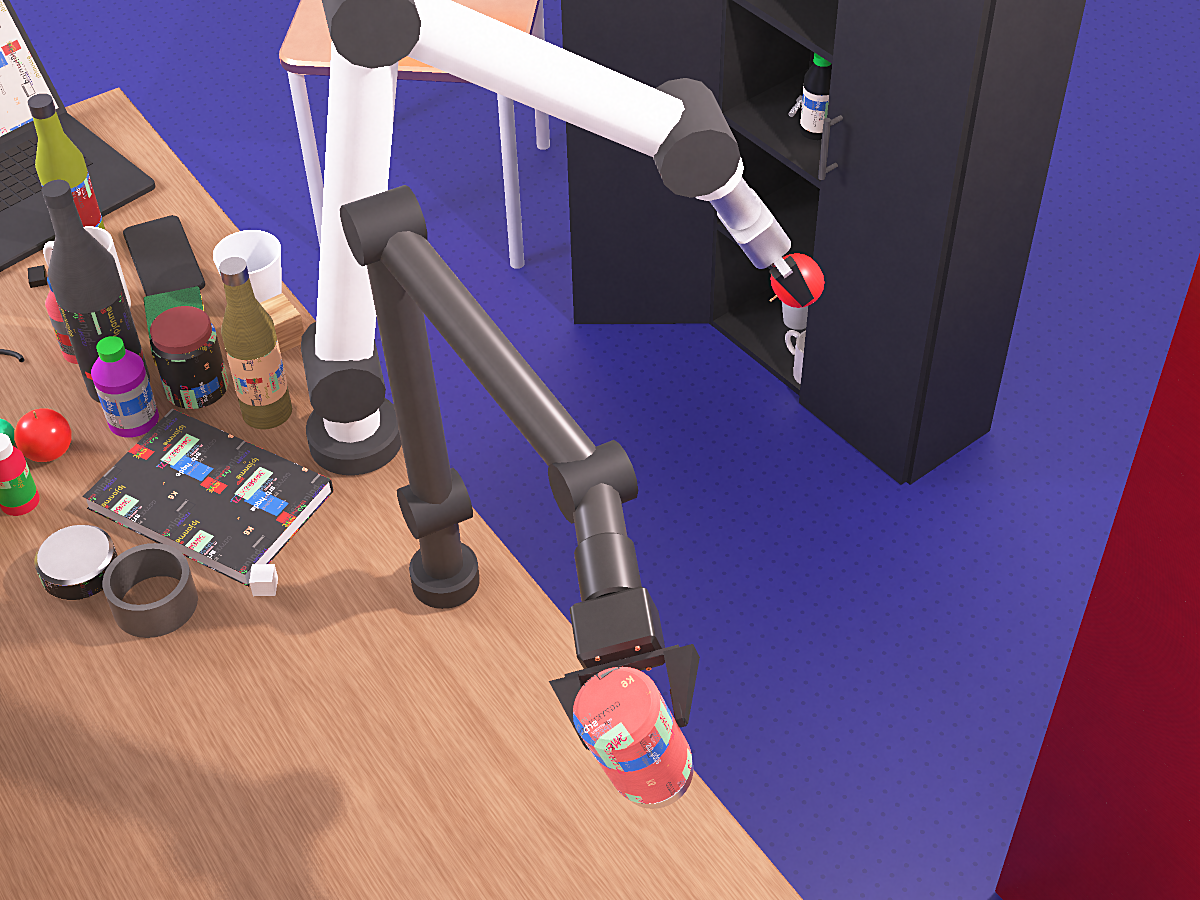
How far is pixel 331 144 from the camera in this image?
165.4 centimetres

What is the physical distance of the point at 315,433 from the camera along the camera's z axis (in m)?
1.944

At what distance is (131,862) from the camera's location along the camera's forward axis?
1.613 meters

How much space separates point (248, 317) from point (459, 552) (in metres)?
0.368

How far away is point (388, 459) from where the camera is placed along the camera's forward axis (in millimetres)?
1950

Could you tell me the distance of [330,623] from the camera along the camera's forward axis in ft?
5.913

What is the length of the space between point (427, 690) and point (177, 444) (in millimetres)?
457

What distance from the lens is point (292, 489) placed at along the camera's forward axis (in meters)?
1.904

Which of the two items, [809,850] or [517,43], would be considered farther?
[809,850]

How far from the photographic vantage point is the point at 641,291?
311.4cm

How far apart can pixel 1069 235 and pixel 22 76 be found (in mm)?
1993

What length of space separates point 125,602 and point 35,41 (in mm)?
2435

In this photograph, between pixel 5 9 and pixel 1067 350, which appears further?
pixel 1067 350

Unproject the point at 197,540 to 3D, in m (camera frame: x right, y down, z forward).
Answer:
(-0.445, 0.100, 1.856)

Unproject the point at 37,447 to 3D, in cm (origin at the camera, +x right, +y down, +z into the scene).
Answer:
(-64.6, -0.3, 193.0)

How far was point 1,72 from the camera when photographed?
2.353m

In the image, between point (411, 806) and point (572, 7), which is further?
point (572, 7)
